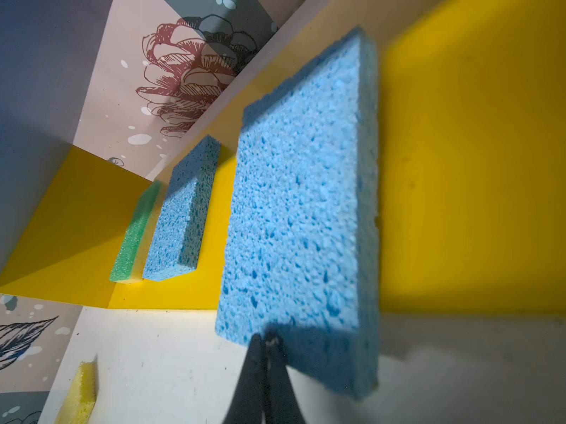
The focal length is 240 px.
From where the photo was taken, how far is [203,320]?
167mm

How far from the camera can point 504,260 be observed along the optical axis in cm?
6.5

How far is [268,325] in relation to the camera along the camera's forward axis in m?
0.090

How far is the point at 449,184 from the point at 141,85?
46.7cm

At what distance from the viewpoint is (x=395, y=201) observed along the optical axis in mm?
89

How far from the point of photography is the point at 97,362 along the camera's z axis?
0.306 metres

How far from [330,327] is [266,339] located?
27mm

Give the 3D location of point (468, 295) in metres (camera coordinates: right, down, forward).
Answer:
(0.049, 0.021, 0.068)

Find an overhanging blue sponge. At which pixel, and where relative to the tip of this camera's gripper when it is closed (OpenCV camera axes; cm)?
(300, 220), offset (1.5, -4.6, -0.3)

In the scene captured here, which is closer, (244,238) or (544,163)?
(544,163)

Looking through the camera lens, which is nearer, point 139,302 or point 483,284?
point 483,284

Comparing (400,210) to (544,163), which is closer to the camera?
(544,163)

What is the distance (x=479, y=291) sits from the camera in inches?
2.61

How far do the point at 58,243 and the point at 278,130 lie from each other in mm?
354

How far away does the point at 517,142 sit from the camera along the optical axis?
0.071 metres

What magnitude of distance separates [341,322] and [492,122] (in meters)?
0.073

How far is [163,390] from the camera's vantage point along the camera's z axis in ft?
0.562

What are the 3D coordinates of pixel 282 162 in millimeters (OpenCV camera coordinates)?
(-1, -21, 109)
